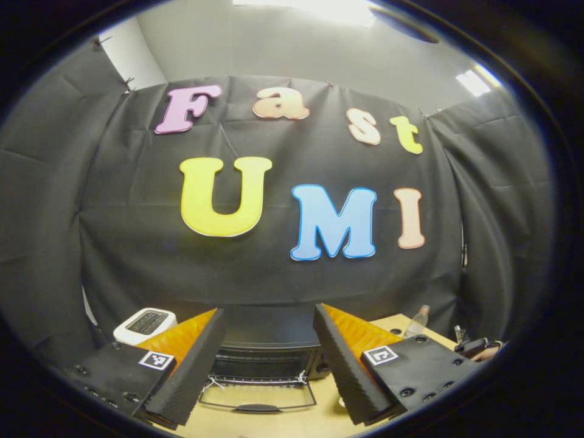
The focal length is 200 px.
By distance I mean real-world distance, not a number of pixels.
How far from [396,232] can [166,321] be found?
0.924 metres

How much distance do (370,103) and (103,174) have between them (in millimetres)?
1290

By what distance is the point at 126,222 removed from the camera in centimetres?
54.6

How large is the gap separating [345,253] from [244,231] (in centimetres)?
39.3

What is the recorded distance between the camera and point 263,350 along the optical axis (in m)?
0.322

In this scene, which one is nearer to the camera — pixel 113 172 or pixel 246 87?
pixel 113 172

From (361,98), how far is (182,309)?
1.342 m

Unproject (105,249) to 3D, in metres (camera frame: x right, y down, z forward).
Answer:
(-0.744, 0.138, 0.506)

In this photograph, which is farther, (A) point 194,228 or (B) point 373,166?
(B) point 373,166

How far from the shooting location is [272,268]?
0.667m

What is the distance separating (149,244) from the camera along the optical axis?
0.569 meters

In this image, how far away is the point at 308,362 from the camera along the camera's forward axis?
13.68 inches

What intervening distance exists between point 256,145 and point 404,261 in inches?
33.50

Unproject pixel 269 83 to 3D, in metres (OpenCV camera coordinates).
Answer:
(-0.079, -0.755, 0.733)

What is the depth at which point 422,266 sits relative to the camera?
2.584 ft

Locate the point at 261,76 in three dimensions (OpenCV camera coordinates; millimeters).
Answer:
(-114, -821, 729)

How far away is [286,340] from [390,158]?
89.6 cm

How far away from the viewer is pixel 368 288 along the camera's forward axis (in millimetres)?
729

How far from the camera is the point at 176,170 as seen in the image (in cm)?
62.0

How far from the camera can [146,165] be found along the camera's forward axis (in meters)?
0.588

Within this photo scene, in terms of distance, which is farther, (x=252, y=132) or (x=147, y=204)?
(x=252, y=132)
